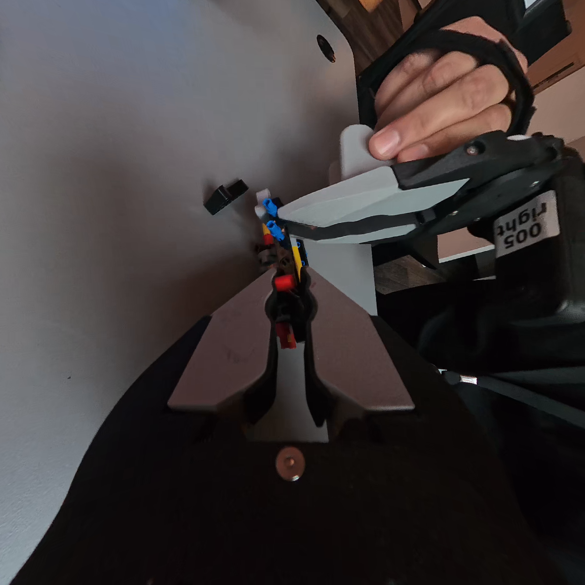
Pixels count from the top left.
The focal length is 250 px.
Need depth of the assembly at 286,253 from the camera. 138 mm
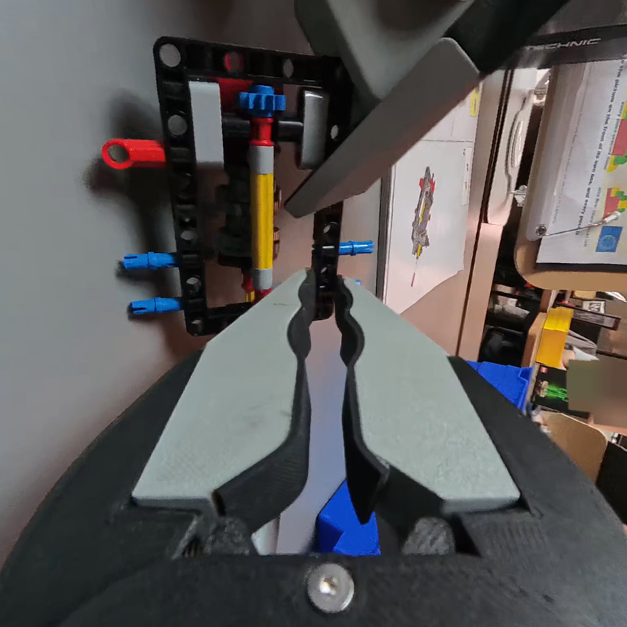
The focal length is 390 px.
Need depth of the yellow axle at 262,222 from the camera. 124 mm
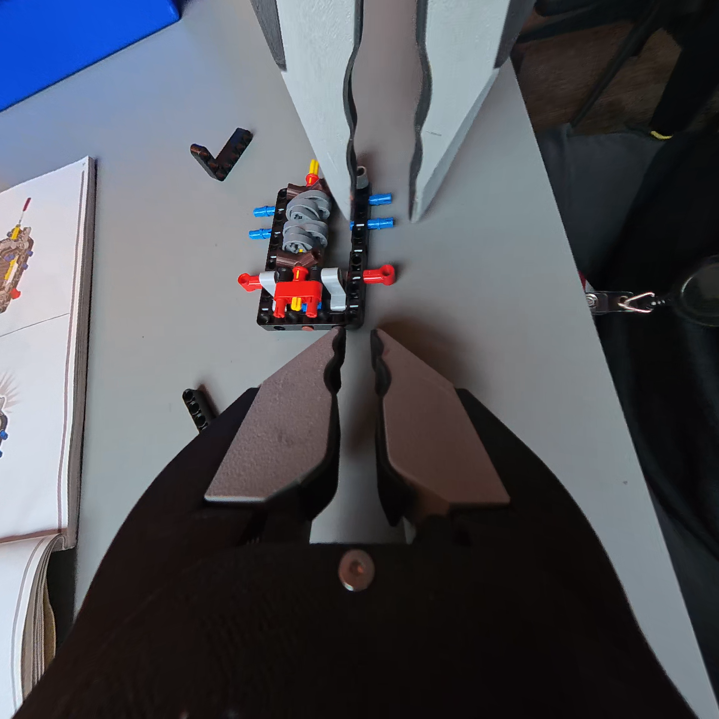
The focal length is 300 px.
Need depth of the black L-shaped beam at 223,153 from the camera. 198 mm
